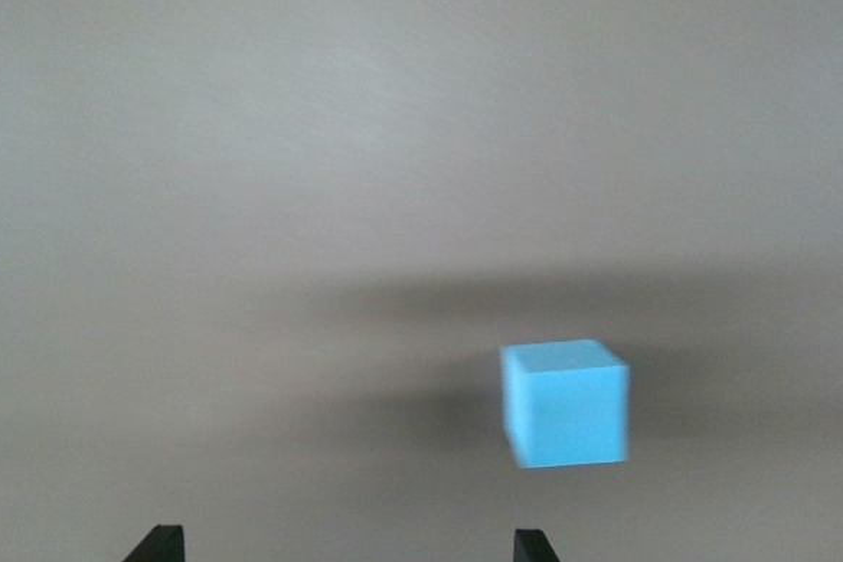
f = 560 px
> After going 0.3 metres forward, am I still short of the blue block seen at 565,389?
nope
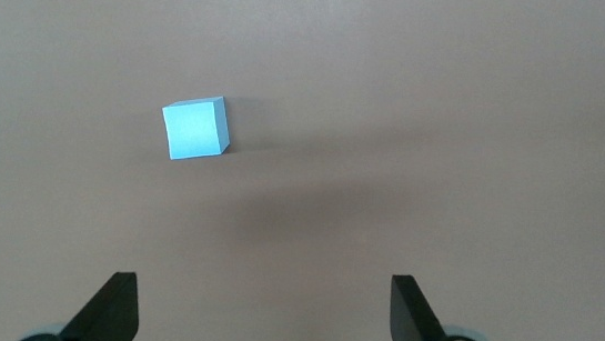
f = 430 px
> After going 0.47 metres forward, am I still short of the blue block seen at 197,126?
nope
